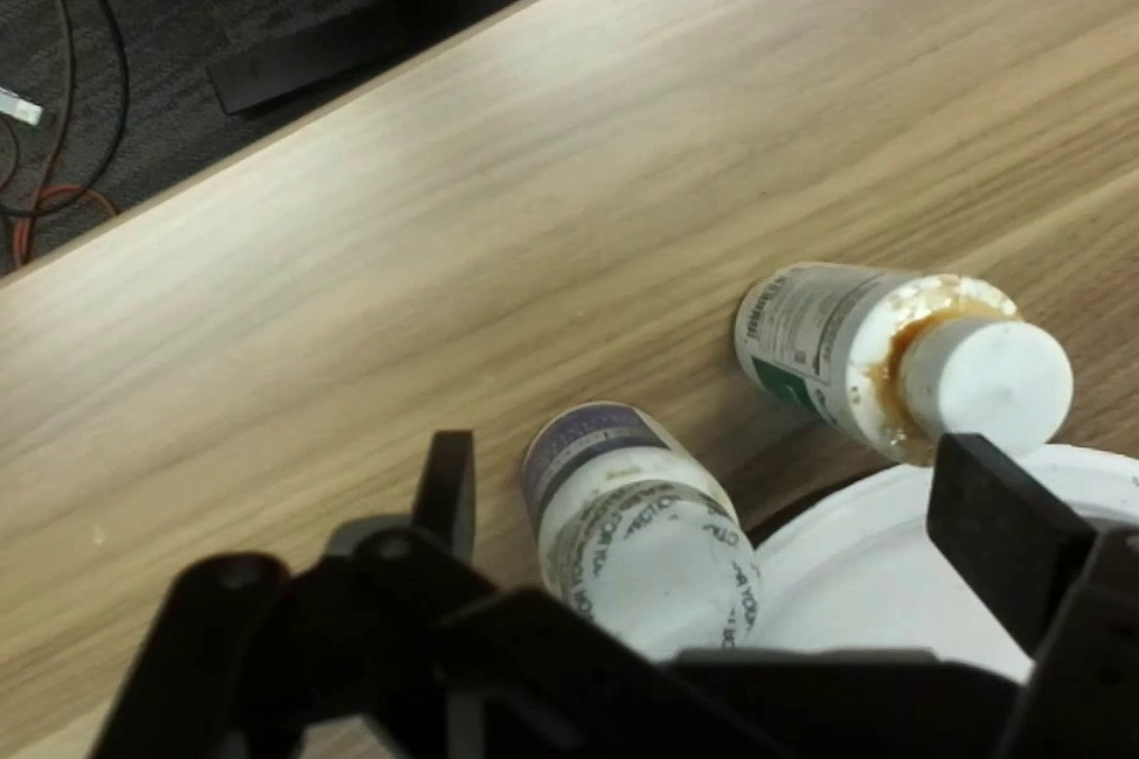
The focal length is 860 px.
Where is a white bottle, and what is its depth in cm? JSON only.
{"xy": [901, 352], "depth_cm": 17.5}
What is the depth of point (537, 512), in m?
0.207
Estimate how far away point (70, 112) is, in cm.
122.8
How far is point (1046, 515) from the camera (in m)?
0.126
